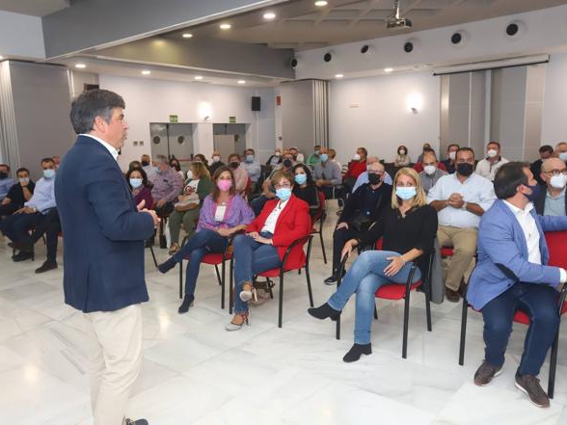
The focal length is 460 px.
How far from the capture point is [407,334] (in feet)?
10.7

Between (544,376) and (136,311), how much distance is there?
2.53 meters

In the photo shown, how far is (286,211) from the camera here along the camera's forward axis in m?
4.04

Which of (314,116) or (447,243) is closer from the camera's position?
(447,243)

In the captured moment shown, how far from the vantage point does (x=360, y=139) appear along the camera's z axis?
1234cm

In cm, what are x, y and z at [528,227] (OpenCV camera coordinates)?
(153, 10, 287)

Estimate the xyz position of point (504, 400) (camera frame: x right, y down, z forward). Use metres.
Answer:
(1.28, 1.09, 2.66)

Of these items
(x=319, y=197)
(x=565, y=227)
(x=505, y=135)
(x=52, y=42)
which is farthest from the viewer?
(x=505, y=135)

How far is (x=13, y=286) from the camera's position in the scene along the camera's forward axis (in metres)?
5.07

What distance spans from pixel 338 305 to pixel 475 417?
1.10m

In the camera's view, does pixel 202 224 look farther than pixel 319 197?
No

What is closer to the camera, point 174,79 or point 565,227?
point 565,227

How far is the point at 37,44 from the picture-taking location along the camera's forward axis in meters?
7.89

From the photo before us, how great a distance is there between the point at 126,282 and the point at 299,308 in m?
2.43

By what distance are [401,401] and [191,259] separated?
2.20 metres

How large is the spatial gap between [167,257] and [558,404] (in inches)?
187

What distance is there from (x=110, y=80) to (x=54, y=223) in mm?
5658

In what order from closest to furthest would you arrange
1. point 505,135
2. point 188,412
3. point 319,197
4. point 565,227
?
point 188,412
point 565,227
point 319,197
point 505,135

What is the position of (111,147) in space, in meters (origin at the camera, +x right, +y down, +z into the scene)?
(-0.75, -0.28, 1.97)

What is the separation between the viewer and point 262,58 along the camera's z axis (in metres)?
10.9

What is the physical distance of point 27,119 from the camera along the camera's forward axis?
27.4ft

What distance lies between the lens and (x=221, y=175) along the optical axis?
4524mm

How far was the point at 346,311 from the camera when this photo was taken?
13.3 ft
